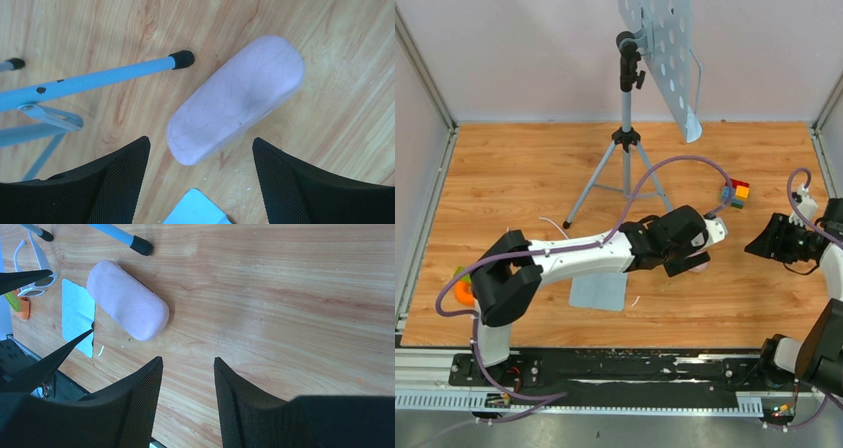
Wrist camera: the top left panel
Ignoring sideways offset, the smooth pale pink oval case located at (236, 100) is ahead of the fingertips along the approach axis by 4.4 centimetres.
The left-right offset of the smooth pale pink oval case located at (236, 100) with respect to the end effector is 3.1 centimetres to the right.
